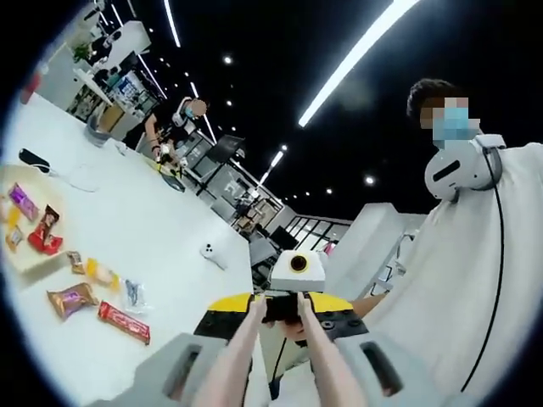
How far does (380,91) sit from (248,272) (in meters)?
2.288

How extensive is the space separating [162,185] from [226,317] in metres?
1.141

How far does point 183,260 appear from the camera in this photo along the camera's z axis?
476 millimetres

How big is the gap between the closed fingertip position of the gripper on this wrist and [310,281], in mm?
129

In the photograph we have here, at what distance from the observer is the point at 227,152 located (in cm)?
185.0

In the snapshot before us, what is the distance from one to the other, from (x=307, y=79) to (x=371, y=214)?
7.944ft

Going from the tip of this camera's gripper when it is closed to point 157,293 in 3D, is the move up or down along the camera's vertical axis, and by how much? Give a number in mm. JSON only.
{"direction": "down", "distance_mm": 114}

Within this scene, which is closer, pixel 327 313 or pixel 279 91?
pixel 327 313

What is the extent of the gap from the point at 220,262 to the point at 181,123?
4.321 feet

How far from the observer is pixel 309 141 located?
11.505 feet

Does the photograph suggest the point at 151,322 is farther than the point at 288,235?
No

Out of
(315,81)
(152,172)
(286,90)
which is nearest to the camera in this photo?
(152,172)

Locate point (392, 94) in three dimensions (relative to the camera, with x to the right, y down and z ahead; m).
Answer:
(1.326, -1.329, 1.413)

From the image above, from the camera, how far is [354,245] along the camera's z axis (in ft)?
8.472

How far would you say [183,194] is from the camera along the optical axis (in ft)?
4.138

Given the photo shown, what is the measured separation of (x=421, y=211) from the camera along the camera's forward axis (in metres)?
2.322

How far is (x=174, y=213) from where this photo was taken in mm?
753

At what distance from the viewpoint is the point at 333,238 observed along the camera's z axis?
468.3 cm

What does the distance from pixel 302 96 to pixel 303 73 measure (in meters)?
0.477

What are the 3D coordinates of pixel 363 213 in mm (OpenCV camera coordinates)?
(1578, 56, 3000)

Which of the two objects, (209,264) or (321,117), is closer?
(209,264)

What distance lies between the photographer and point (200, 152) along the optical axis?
591.9cm

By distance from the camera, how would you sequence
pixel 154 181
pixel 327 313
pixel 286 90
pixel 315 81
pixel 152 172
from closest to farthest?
pixel 327 313
pixel 154 181
pixel 152 172
pixel 315 81
pixel 286 90

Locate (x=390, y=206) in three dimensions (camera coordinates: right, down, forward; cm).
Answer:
(181.6, -6.0, 245.0)

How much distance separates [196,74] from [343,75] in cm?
437.1

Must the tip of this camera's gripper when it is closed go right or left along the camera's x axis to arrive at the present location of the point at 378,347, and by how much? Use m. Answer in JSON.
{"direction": "right", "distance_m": 0.042}

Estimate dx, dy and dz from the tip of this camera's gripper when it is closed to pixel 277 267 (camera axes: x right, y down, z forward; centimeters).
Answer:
(0.4, 3.3, 12.6)
